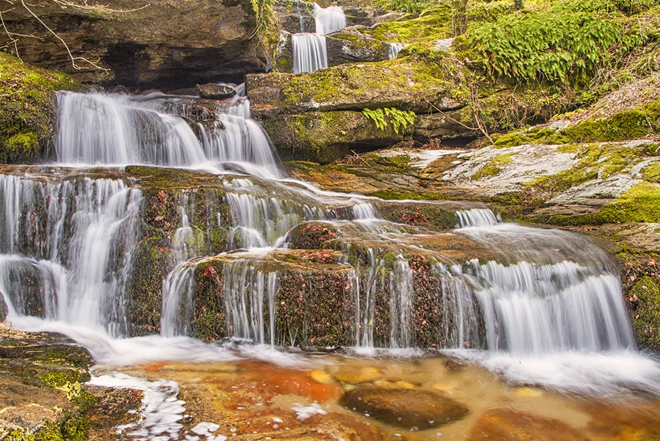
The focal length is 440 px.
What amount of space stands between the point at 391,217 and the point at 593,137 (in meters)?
5.20

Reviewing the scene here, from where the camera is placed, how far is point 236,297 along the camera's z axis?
5255 mm

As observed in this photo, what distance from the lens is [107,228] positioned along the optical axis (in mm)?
6255

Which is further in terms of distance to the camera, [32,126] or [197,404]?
[32,126]

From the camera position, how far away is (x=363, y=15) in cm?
2139

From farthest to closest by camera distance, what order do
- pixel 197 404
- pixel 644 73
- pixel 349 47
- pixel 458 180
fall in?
pixel 349 47, pixel 644 73, pixel 458 180, pixel 197 404

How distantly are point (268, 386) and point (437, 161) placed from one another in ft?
25.2

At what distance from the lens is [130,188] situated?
6.58 metres

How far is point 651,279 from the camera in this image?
17.1ft

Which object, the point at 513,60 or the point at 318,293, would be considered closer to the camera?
the point at 318,293

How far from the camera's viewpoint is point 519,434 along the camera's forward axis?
3.22 meters

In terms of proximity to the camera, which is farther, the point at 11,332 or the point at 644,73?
the point at 644,73

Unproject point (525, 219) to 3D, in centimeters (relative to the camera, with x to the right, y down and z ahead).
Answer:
(336, -1, 751)

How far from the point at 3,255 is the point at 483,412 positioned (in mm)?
6318

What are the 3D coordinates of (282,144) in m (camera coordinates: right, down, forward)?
(-1.13, -1.81, 10.50)

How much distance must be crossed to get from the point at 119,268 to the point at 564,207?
7.05 m

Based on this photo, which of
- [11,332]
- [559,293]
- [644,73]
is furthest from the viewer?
[644,73]

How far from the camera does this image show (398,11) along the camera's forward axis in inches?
860

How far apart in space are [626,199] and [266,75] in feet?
26.9

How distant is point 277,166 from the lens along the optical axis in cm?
1040

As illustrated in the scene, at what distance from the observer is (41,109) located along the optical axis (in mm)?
8358

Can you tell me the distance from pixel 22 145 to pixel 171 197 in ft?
12.0

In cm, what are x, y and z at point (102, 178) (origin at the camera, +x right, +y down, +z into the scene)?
(-345, -64, 673)
